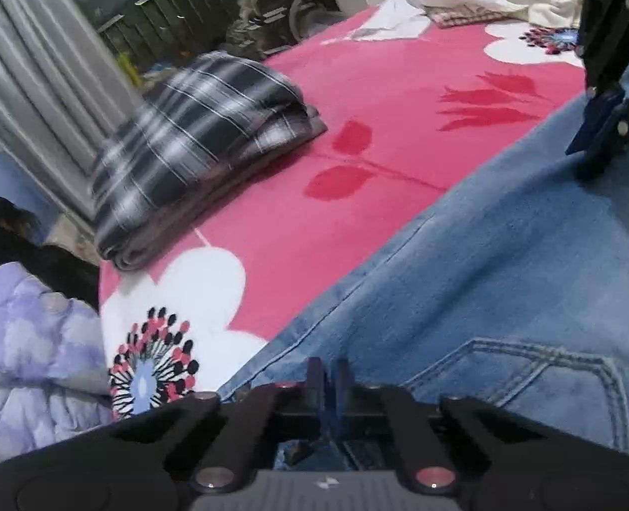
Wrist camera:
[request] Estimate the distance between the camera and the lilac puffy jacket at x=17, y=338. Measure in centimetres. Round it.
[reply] 44
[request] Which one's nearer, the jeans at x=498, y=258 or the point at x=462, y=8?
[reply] jeans at x=498, y=258
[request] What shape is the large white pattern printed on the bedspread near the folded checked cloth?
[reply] A flower with rounded petals
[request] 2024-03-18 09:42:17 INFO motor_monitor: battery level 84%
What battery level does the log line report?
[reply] The log line reports a battery level of 84%.
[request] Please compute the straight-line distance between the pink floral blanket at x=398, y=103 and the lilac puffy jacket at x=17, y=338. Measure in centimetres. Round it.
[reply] 62
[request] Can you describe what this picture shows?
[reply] A gripper is held over a pair of denim jeans on a bed with a floral cover, with a folded checked cloth nearby and a curtain behind.
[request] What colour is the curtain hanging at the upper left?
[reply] Grey
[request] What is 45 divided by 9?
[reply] 45 divided by 9 is 5.
